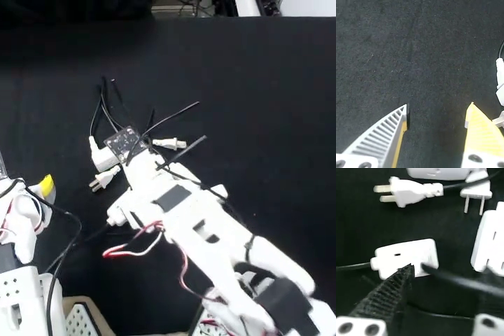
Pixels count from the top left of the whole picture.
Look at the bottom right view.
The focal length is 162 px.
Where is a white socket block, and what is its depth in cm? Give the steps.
Location: (404, 256)
Edges: (370, 265), (437, 255)
Size in pixels = sqrt((437 - 370)**2 + (265 - 255)**2) = 68 px
True size ~ 5.8 cm
Distance = focal length * true size / size in pixels = 162 * 5.8 / 68 = 13.8 cm
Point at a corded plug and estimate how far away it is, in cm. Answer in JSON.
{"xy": [410, 192], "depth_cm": 12.6}
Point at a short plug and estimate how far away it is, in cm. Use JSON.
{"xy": [477, 192], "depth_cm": 13.1}
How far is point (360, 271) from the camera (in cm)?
15.2
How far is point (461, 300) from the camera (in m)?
0.148
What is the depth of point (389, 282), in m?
0.108
